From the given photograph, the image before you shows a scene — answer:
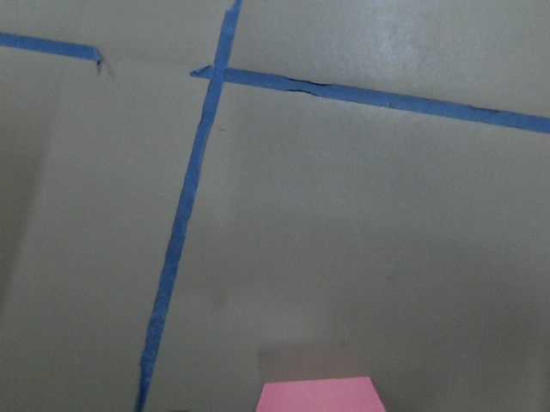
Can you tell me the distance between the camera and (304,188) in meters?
0.250

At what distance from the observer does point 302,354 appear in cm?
23.8

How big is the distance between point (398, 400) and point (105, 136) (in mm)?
248

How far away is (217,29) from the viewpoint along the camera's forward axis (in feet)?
0.882

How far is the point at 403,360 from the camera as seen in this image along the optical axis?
0.764 feet

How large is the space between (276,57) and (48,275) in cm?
20.7

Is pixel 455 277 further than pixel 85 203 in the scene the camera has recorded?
No

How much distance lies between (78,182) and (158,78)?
88mm

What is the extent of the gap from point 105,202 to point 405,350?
20.9cm

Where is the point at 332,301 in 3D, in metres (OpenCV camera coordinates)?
(0.034, 0.059, 0.240)

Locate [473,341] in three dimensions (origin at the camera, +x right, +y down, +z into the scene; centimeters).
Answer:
(11.5, 7.9, 23.1)

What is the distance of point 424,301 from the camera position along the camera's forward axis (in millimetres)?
236

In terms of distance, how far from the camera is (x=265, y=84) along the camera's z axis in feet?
0.856

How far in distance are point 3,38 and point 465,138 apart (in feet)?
1.066

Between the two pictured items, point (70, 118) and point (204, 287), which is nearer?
point (204, 287)

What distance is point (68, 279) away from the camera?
0.844 ft

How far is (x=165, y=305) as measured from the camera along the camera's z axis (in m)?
0.249

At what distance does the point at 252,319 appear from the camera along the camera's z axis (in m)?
0.243

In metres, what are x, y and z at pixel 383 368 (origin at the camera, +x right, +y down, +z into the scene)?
(0.063, 0.096, 0.233)

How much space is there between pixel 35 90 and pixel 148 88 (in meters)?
0.082

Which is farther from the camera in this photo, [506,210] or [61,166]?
[61,166]
